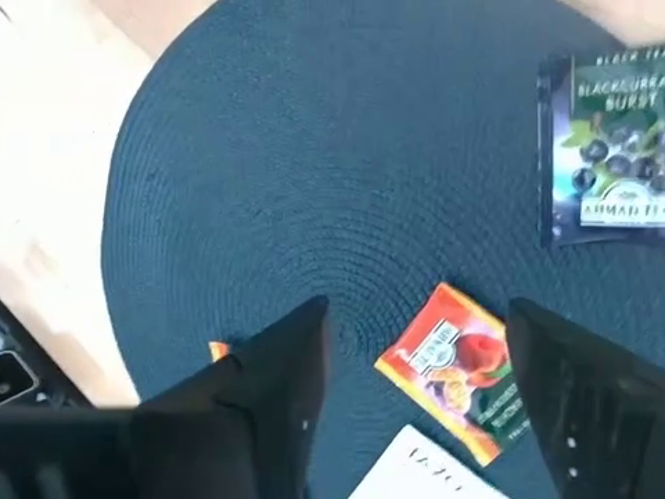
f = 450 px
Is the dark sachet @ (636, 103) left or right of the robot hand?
right
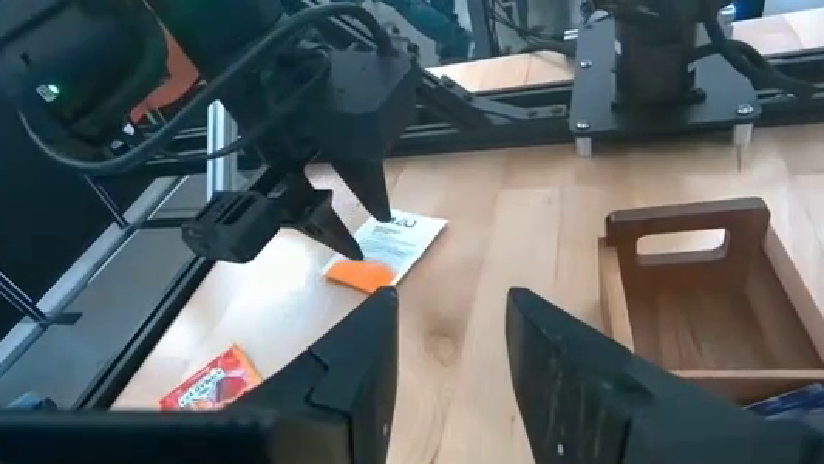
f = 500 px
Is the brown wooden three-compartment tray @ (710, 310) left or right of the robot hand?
right
